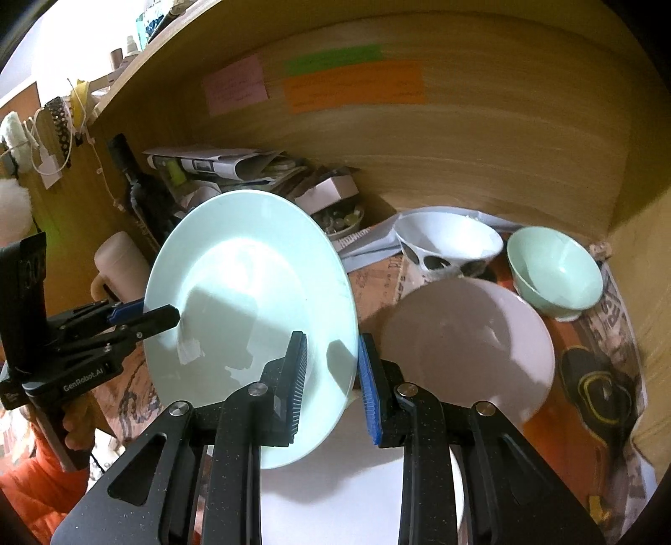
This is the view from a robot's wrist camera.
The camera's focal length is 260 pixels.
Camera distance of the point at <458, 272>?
250 millimetres from the camera.

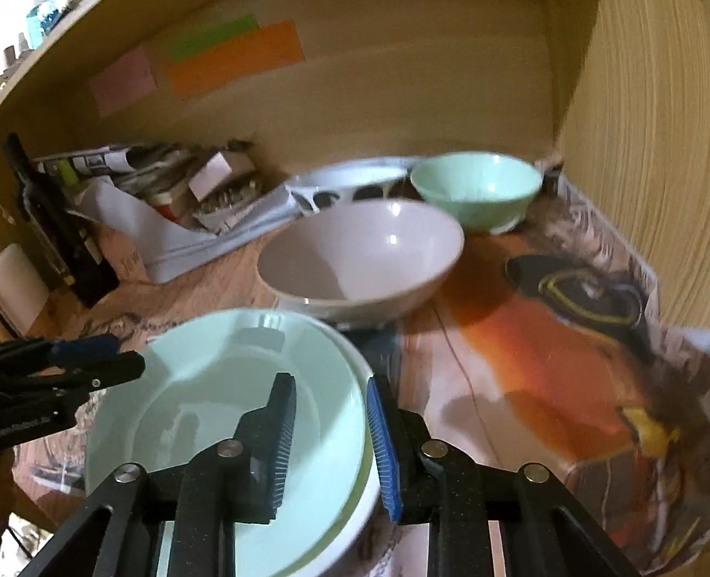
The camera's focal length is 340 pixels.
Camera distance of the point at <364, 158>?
427 millimetres from the camera.

